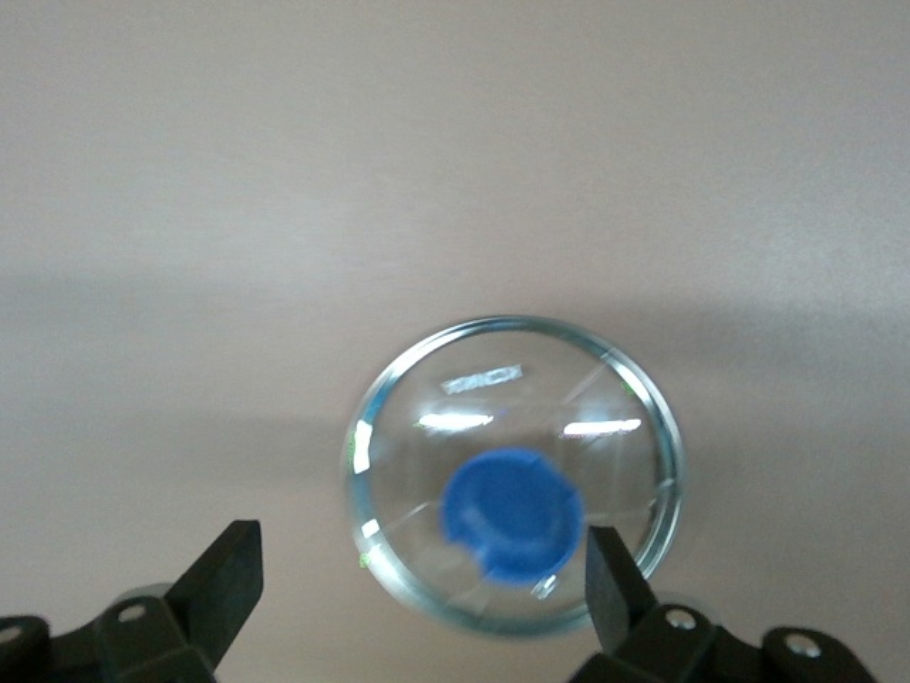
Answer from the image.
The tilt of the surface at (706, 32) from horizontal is 0°.
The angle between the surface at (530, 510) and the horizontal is 3°.
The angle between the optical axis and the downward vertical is 7°.
